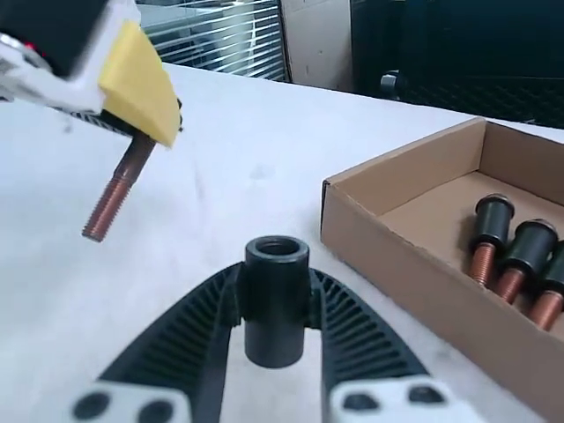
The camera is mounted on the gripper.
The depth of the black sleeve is 11.9 cm.
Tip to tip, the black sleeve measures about 4.2 cm.
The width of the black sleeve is 2.2 cm.
